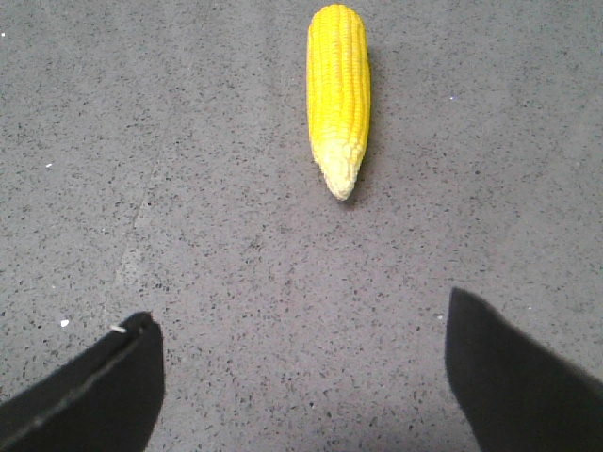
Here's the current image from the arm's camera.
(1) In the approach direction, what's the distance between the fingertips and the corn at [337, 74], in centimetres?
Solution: 24.9 centimetres
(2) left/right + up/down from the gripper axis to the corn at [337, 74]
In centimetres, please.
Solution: 2.3 centimetres right; 4.8 centimetres up
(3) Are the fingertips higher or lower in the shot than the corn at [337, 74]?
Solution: lower
